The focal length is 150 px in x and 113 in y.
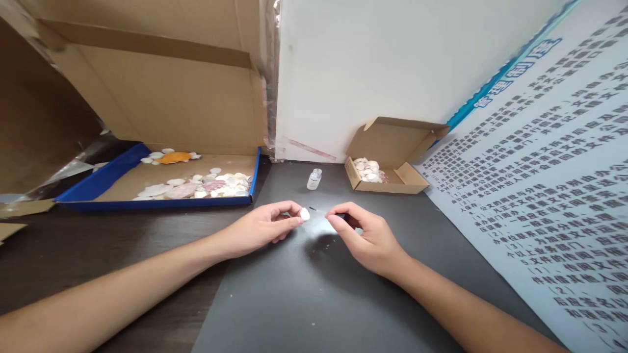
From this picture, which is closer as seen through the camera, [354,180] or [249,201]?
[249,201]

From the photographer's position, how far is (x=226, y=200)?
0.27 m

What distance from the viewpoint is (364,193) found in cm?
37.0

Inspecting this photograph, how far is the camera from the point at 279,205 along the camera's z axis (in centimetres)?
22.3

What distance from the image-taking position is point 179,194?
25.8cm

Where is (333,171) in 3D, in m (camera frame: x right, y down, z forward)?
(0.066, -0.014, 0.418)

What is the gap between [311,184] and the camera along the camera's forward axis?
0.33m

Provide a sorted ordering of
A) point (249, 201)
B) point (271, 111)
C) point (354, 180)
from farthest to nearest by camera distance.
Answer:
1. point (354, 180)
2. point (271, 111)
3. point (249, 201)

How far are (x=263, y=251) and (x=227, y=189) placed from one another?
0.15 metres

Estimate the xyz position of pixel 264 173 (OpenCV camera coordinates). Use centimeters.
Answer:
(-10.9, -0.6, 37.5)

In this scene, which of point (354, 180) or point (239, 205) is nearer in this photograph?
point (239, 205)

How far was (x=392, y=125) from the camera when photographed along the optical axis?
329 mm

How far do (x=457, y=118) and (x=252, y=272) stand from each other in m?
0.56

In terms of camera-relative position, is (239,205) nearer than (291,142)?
Yes

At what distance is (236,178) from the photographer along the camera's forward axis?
1.072 ft

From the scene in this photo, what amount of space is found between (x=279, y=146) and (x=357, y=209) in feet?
0.90

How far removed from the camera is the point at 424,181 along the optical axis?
14.84 inches

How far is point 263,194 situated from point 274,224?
142 millimetres

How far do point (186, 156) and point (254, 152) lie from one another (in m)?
0.16

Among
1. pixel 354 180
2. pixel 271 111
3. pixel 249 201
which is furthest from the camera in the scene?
pixel 354 180

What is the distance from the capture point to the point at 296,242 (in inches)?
9.63

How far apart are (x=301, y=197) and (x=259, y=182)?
10.5 cm

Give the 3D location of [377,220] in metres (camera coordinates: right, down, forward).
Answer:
(0.083, 0.074, 0.189)
